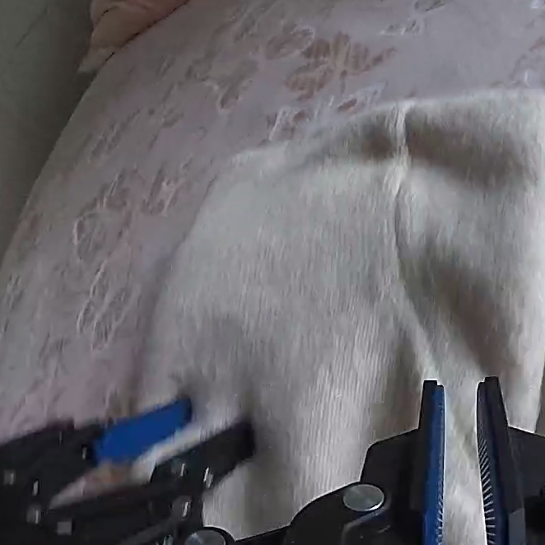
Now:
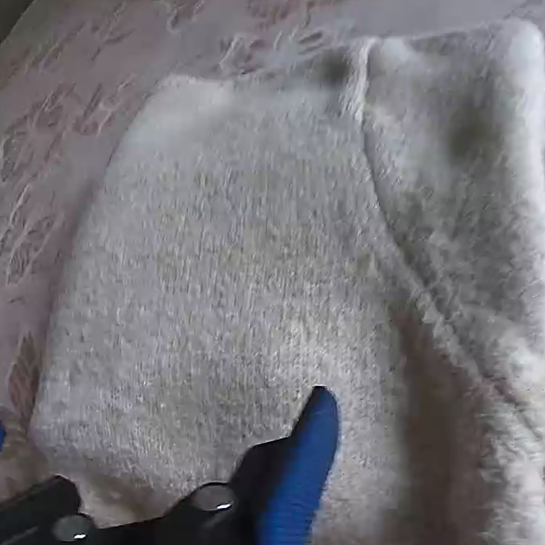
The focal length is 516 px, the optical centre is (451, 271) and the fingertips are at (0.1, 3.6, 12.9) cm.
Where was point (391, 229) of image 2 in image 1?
[408, 288]
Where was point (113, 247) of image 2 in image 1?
[189, 312]
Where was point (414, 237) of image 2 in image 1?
[427, 293]
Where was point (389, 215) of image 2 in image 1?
[408, 275]
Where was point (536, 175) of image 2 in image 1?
out of view
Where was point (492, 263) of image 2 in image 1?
[495, 310]
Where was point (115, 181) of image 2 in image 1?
[190, 253]
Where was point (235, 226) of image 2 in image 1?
[287, 289]
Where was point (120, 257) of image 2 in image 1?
[196, 320]
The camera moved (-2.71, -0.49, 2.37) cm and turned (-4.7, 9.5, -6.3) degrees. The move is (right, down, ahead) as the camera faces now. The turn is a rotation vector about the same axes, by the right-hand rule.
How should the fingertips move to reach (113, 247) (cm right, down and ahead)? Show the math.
Same point in image 1: (189, 312)
Lens distortion: too large to triangulate
Depth ~ 18.9 cm
Right of the camera ~ -14.8 cm
Down from the camera ~ -1.0 cm
Offset = (right, down, depth) - fingertips = (-14.8, -1.0, 18.9) - (0.1, 3.6, 12.9) = (-14.9, -4.6, 6.0) cm
Would the fingertips close on that exact spot? no
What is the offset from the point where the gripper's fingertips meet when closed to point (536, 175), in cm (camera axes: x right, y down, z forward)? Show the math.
Same point in image 1: out of view, so can't triangulate
Depth ~ 17.7 cm
Right of the camera = (x - centre x) * depth / focal length = (536 - 451) * 17.7 / 516 = 2.9 cm
Down from the camera = (y - centre y) * depth / focal length = (175 - 271) * 17.7 / 516 = -3.3 cm
Offset = (right, down, depth) - fingertips = (2.9, -3.3, 17.7) - (0.1, 3.6, 12.9) = (2.8, -6.9, 4.8) cm
Would the fingertips close on that exact spot? no
